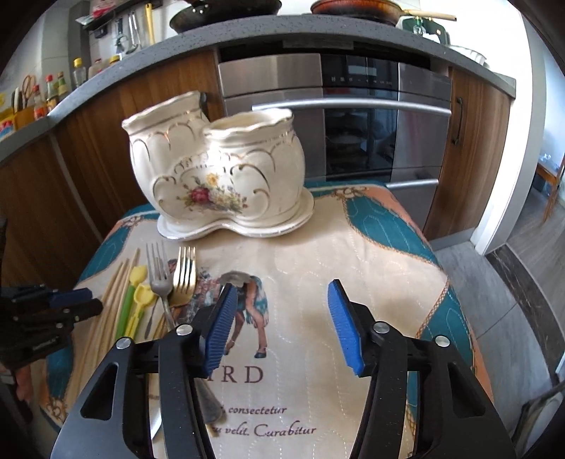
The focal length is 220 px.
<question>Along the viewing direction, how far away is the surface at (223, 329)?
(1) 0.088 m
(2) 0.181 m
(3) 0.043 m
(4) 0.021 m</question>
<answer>1</answer>
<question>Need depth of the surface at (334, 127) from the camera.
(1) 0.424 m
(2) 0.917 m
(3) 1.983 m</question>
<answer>1</answer>
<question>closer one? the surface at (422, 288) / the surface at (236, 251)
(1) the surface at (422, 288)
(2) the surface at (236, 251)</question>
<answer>1</answer>
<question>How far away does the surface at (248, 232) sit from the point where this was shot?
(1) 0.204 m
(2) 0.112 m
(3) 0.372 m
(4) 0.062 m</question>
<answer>1</answer>
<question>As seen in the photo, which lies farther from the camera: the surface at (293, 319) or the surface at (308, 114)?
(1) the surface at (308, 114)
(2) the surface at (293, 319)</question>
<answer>1</answer>
